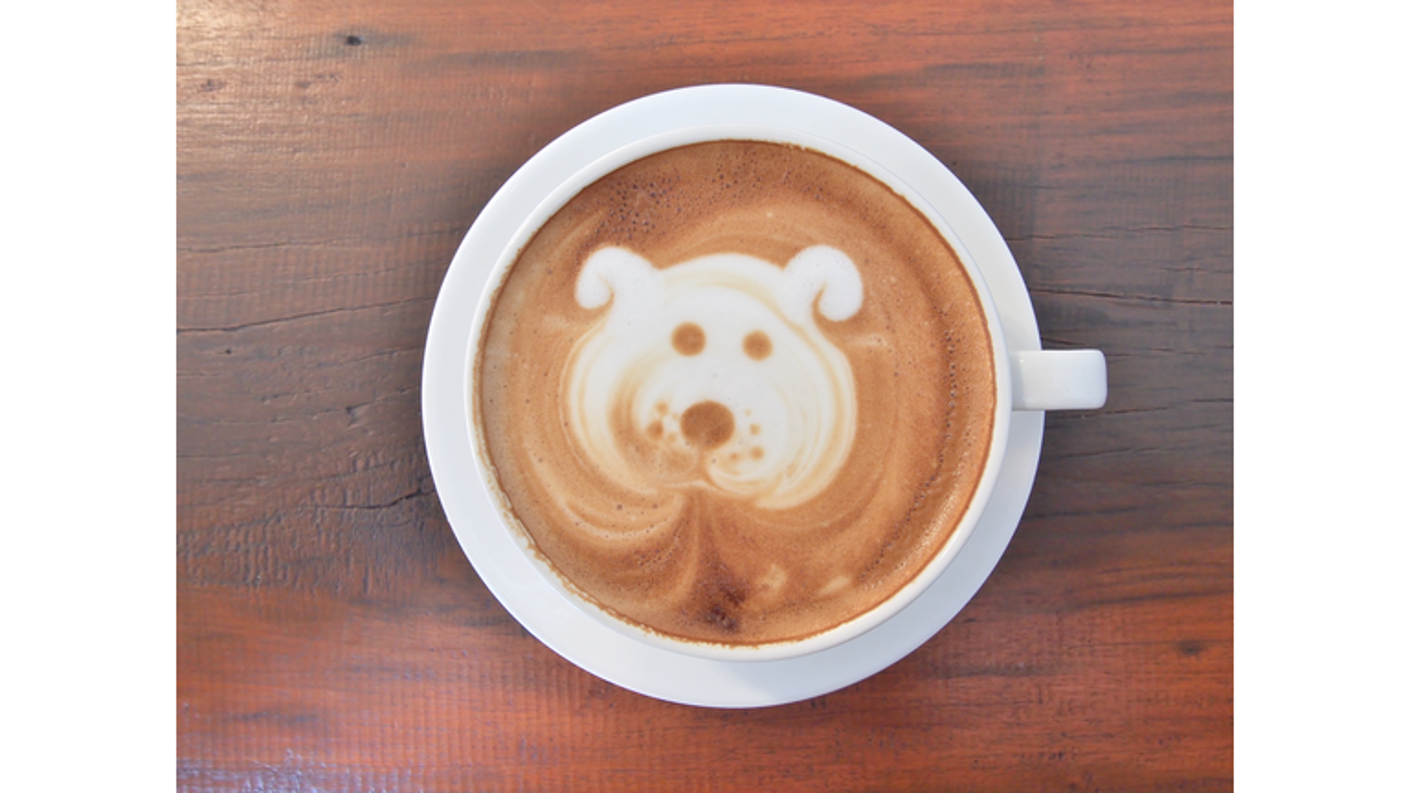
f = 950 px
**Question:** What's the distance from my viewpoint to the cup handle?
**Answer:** 20.1 cm

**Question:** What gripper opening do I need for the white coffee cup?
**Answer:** 11.4 cm

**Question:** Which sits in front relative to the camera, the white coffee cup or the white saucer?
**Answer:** the white coffee cup

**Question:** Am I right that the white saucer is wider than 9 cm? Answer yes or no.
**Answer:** yes

